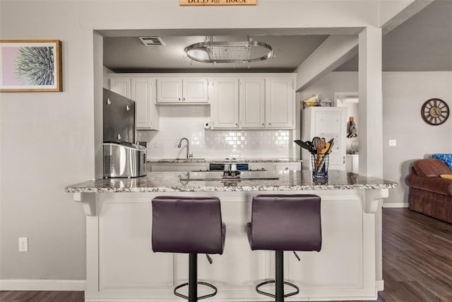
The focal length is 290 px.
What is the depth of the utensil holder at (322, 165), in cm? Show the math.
Opposite edges: (324, 154), (323, 178)
Actual size ~ 18.8 cm
Size in the image = sqrt((324 - 323)**2 + (178 - 154)**2) = 24 px
Distance from the camera = focal length * actual size / size in the image = 290 * 18.8 / 24 = 227.2 cm
